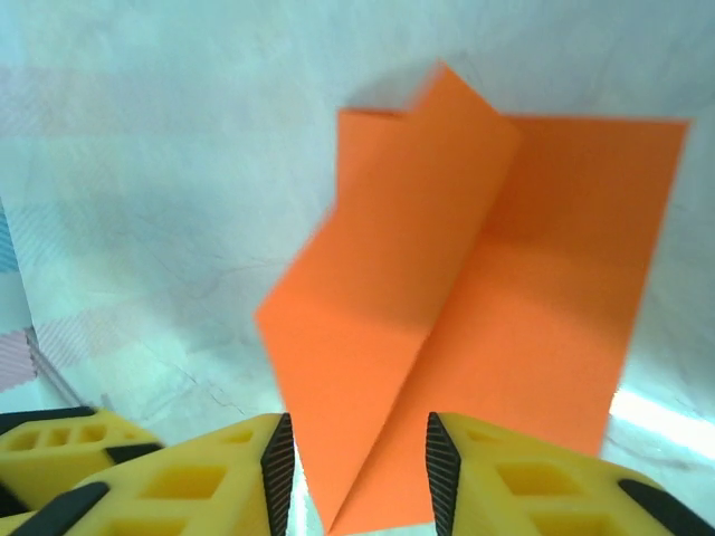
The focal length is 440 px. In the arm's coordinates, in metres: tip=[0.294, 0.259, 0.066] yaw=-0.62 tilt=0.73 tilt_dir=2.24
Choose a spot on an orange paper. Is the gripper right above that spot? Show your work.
Orange paper: at (480, 313)
Spot straight below the gripper: (474, 349)
Offset right in the image ~ 0.001 m
Offset up in the image ~ 0.012 m
Image right, in the arm's axes = (cos(yaw), sin(yaw)) = (cos(-0.62), sin(-0.62)) = (0.814, -0.581)
Image up, in the arm's axes = (-sin(yaw), cos(yaw)) = (0.581, 0.814)
Move = offset right * image right + offset up * image up = 0.001 * (0.814, -0.581) + 0.012 * (0.581, 0.814) = (0.008, 0.009) m
Target = tip + move = (0.294, 0.259) + (0.008, 0.009) = (0.302, 0.268) m
Length of the move = sqrt(0.008**2 + 0.009**2) = 0.012 m
Lined up (within 0.02 m)? 0.012 < 0.02, so yes
